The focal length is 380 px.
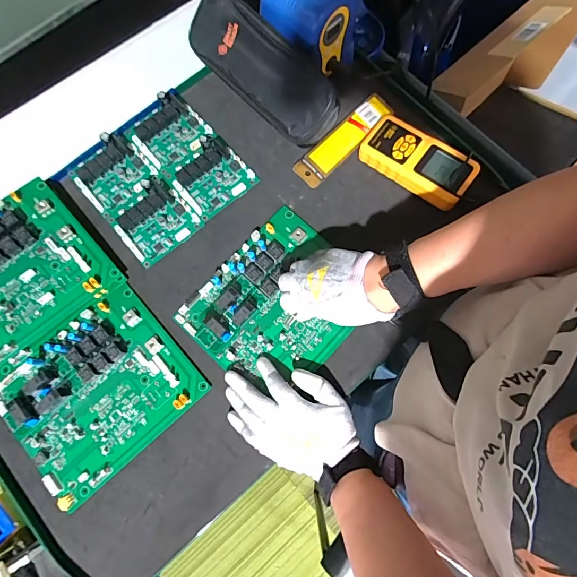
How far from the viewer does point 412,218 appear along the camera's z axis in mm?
493

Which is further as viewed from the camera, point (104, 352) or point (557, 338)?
point (104, 352)

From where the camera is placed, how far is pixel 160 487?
42.5 cm

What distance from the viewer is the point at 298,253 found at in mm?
487

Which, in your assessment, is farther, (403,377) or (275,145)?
(275,145)

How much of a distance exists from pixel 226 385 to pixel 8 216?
1.077 ft

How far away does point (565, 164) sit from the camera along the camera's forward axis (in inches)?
29.65

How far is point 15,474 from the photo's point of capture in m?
0.43

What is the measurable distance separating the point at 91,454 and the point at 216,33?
537 mm

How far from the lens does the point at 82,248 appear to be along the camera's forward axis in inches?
18.50

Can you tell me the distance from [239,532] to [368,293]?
1.12 meters

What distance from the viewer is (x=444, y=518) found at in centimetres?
34.0

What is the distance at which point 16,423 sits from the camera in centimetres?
42.7

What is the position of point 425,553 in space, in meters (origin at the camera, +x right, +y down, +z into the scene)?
(0.112, 0.217, 0.311)

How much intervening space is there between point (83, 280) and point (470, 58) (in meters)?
0.68

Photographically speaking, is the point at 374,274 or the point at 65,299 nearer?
the point at 374,274

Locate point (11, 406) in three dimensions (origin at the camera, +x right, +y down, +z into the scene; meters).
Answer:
(-0.307, 0.131, 0.422)

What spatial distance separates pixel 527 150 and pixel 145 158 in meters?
0.74

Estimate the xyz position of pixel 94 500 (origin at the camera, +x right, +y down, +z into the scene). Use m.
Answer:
(-0.214, 0.234, 0.420)

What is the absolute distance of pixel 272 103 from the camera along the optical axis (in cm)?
49.0

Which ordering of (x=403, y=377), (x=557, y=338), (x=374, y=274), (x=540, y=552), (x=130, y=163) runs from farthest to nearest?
(x=130, y=163) → (x=403, y=377) → (x=374, y=274) → (x=557, y=338) → (x=540, y=552)

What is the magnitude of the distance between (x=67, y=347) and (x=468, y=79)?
0.69 metres

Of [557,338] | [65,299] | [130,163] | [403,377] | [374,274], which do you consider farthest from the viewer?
[130,163]
